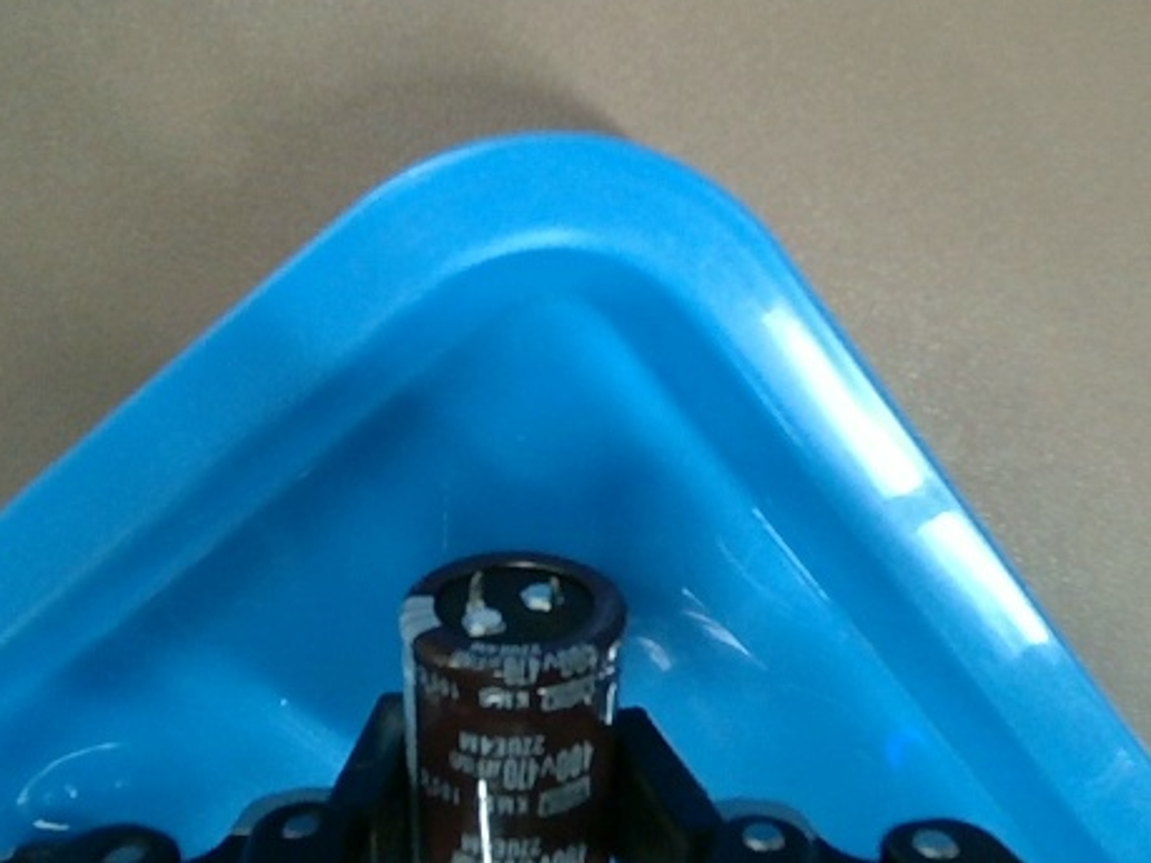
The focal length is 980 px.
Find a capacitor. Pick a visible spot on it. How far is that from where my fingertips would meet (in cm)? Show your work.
Where the fingertips would meet: pixel (518, 784), depth ≈ 16.4 cm
Capacitor: pixel (512, 633), depth ≈ 12.4 cm
Forward = object depth − fingertip depth = 12.4 − 16.4 = -4.0 cm
Right of the fingertips ≈ 0.2 cm
Down from the fingertips ≈ -3.5 cm
Distance = √(forward² + right² + down²) = √((-4.0)² + 0.2² + (-3.5)²) = 5.3 cm
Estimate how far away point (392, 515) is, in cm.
15.4
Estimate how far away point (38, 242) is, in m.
0.143
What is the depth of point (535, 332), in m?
0.147
